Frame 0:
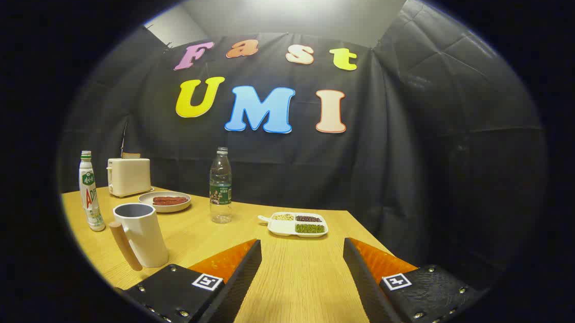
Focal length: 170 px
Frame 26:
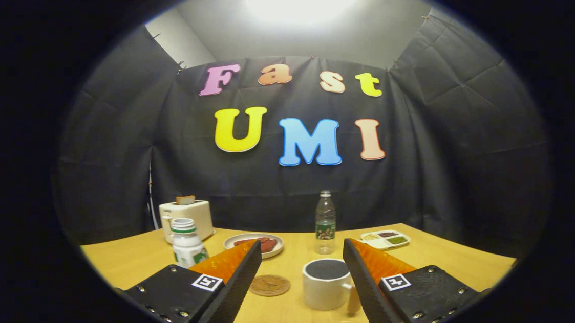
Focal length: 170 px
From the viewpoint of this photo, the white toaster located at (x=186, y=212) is 445 mm away.
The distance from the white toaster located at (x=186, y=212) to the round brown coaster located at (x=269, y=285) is 359 mm.
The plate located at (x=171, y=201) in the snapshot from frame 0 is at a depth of 437 mm.
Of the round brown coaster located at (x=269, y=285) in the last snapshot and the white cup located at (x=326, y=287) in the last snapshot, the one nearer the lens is the white cup.
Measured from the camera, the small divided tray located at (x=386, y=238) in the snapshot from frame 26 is 429 mm away.
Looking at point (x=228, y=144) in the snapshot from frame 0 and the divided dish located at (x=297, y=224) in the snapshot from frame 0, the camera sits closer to the divided dish located at (x=297, y=224) in the snapshot from frame 0.
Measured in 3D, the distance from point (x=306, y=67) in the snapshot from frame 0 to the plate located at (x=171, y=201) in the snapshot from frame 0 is 1048 mm.
